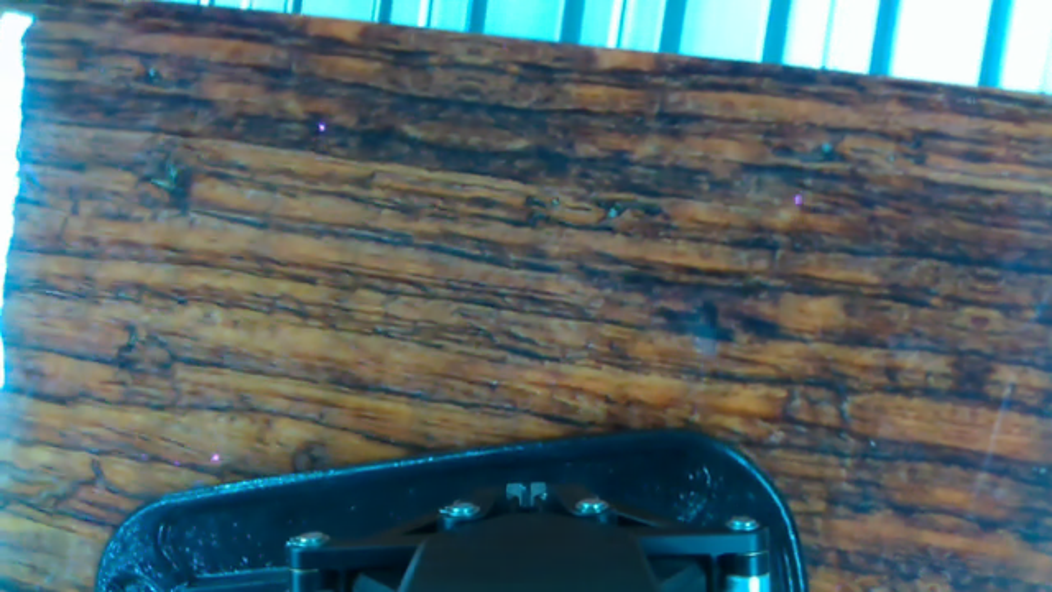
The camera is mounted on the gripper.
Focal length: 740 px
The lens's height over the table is 11.9 inches.
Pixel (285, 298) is 0.0 inches above the table.
